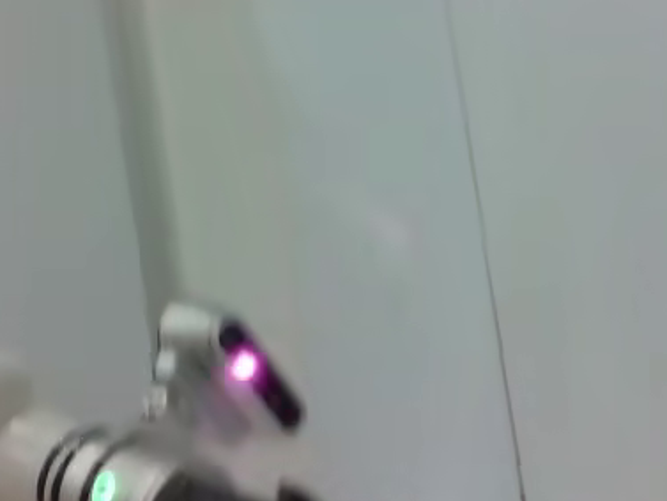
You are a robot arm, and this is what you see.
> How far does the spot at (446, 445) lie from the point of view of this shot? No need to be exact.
87 cm
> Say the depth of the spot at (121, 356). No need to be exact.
138 cm
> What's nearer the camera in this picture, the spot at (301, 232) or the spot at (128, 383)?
The spot at (301, 232)
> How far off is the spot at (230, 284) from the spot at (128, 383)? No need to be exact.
27 cm
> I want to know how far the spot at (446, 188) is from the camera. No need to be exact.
81 cm
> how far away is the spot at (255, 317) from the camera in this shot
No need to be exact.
115 cm
